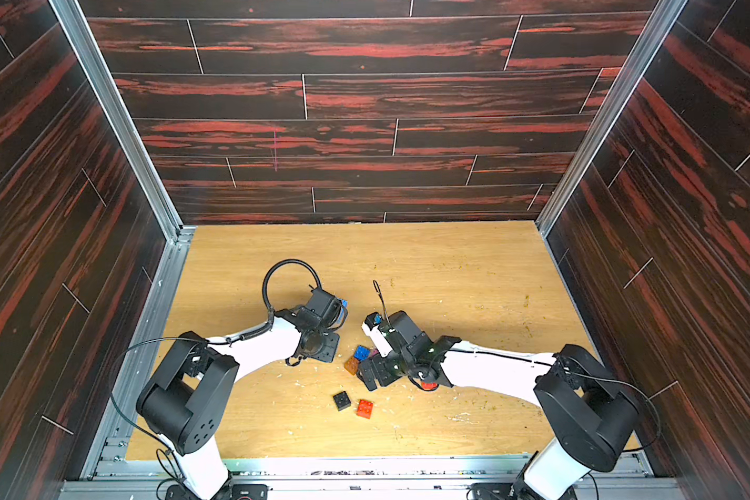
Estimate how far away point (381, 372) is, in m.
0.80
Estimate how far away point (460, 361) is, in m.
0.61
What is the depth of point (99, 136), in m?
0.90
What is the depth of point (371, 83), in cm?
88.0
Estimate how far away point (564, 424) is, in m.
0.47
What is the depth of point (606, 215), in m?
0.97
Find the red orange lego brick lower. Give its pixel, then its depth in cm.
(364, 409), 85.7 cm
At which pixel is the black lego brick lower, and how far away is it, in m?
(341, 399), 0.868 m
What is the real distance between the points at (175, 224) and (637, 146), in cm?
125.3
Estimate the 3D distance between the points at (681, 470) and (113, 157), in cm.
142.9
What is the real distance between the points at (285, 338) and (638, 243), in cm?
79.7
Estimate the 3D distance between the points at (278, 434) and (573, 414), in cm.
59.9
